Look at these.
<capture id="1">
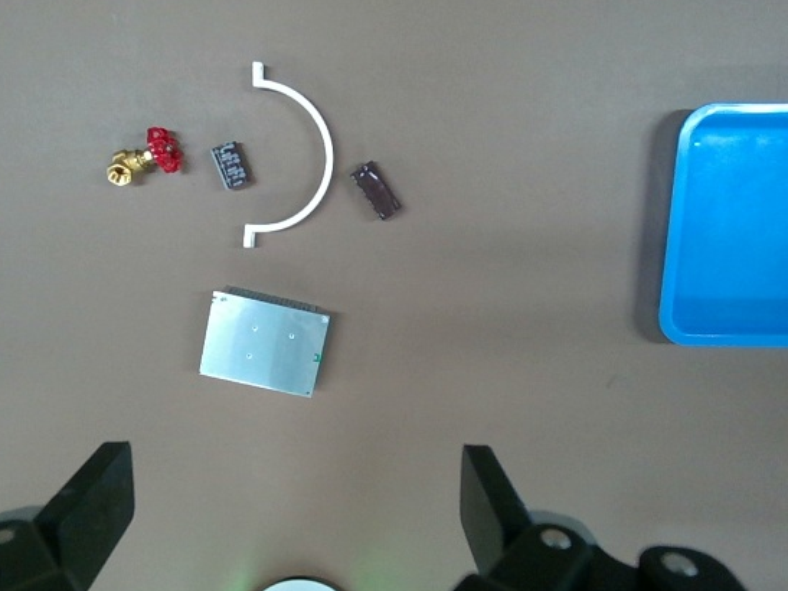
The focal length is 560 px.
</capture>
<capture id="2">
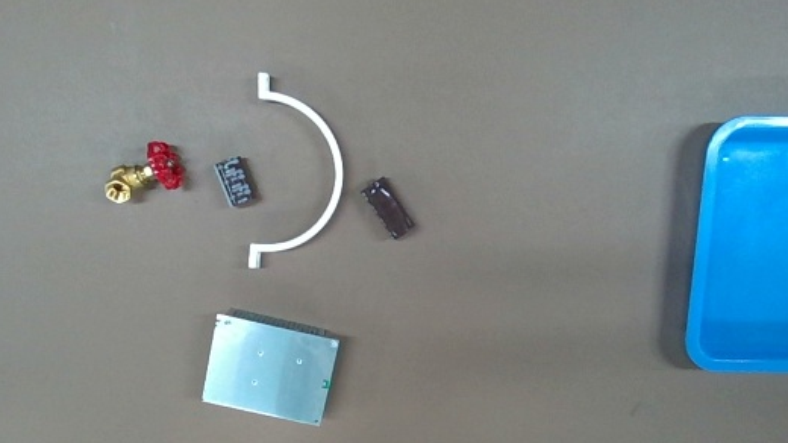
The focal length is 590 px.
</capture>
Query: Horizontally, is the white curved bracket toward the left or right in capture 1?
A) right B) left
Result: B
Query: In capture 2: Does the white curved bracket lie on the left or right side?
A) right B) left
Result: B
